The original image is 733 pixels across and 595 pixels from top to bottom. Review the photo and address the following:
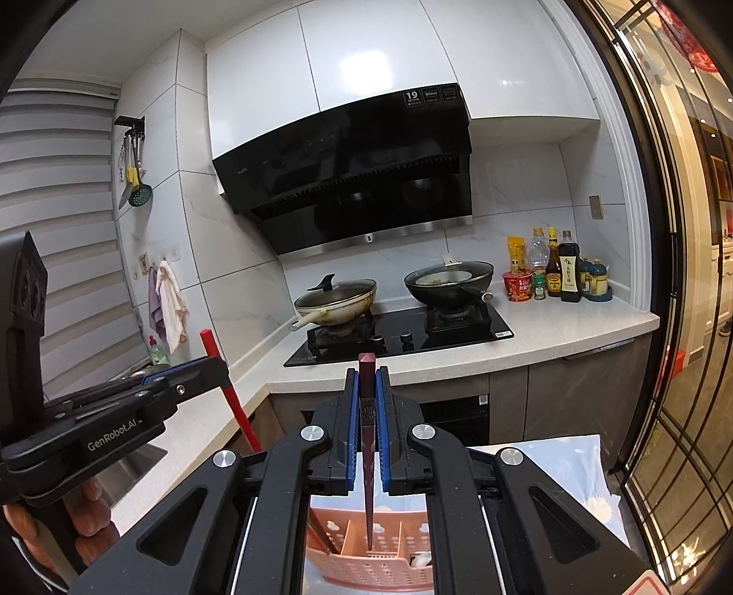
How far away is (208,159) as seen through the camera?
0.86 metres

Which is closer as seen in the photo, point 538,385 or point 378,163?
point 538,385

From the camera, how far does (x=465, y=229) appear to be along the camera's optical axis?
1171mm

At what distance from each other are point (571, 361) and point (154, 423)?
0.90 m

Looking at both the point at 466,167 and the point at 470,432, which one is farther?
the point at 466,167

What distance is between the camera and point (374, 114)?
0.74 metres

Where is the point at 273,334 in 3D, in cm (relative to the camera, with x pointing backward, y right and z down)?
(-119.3, -41.6, 11.5)

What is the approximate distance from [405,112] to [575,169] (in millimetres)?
819

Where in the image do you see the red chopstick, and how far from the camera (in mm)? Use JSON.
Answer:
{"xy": [227, 389], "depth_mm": 159}

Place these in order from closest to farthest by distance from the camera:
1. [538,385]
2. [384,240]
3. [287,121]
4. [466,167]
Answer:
[538,385] → [287,121] → [466,167] → [384,240]

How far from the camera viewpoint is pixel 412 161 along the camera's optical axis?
82.7cm

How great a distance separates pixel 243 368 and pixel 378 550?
810mm

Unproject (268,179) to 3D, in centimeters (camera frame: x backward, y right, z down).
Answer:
(-89.4, -35.7, -45.9)

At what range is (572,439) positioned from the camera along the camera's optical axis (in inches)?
15.82

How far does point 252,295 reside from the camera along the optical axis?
1.10 m

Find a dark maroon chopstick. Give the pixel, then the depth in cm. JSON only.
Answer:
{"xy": [367, 371], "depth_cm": 11.5}

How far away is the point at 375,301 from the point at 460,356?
2.092 ft

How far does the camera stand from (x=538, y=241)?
1048mm

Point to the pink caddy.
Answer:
(376, 563)

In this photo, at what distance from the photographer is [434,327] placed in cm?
96.6
